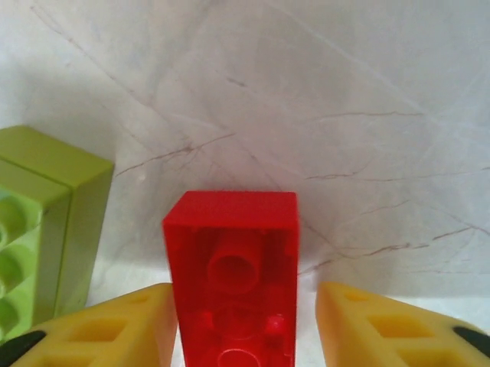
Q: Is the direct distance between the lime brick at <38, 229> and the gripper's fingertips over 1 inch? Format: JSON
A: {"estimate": true}
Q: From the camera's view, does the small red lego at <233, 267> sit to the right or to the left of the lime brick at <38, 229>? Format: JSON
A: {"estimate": "right"}
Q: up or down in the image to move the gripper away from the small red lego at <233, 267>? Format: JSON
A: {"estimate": "down"}
